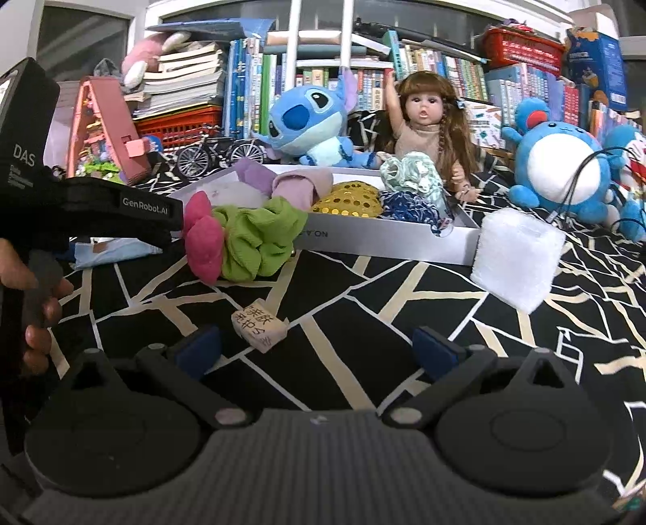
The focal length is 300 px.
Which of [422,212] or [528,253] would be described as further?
[422,212]

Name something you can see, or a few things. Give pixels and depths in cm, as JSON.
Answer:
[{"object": "Stitch plush", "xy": [307, 120], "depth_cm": 46.9}, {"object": "blue round plush", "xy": [561, 165], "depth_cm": 37.6}, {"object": "white fluffy square", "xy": [517, 260], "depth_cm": 18.2}, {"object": "small cream packet", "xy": [261, 329], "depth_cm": 15.4}, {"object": "doll", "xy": [424, 129], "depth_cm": 47.7}]

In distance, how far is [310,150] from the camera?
0.509m

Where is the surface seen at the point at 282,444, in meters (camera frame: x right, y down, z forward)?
(-0.007, 0.037, 0.052)

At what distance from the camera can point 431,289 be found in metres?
0.208

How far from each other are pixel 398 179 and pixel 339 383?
23.5cm

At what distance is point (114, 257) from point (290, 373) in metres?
0.197

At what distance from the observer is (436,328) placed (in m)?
0.170

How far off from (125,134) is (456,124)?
2.127 ft

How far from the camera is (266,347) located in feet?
0.498

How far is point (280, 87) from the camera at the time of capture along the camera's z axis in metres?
0.569

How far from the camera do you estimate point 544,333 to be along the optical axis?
158 mm

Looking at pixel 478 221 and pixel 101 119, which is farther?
pixel 101 119

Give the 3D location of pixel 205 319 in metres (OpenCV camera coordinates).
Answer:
(-0.069, 0.036, 0.170)

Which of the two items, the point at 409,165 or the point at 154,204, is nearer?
the point at 154,204

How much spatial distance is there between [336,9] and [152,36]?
538 mm

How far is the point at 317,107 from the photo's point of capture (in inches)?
18.25

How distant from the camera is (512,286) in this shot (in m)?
0.189
